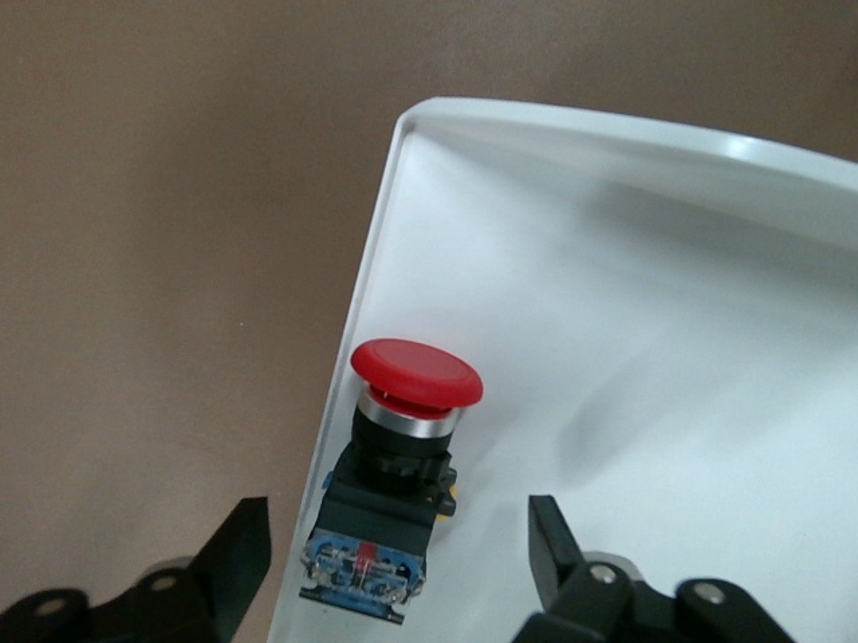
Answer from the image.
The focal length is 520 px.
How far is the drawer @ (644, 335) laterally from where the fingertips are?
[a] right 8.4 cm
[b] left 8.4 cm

a

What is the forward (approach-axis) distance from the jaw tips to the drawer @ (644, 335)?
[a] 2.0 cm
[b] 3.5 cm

a

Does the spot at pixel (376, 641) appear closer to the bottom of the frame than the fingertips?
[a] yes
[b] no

a

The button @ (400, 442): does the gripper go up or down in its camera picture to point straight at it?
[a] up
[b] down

a

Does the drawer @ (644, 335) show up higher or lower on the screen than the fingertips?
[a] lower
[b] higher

b

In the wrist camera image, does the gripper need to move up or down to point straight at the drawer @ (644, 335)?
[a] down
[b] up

b

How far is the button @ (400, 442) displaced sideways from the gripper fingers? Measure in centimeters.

Right 0.1 cm.

